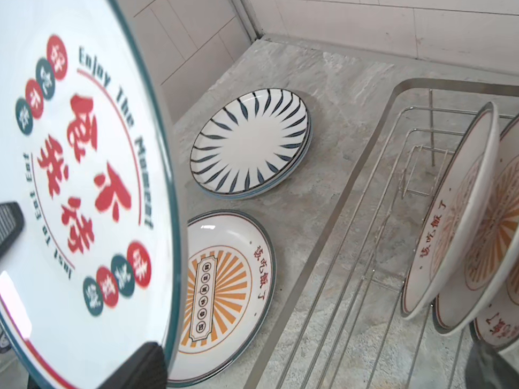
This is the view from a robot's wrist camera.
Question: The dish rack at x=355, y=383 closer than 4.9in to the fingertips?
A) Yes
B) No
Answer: B) No

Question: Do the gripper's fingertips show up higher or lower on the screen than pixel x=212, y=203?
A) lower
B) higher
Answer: A) lower

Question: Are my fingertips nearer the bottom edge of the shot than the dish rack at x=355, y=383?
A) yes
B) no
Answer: B) no

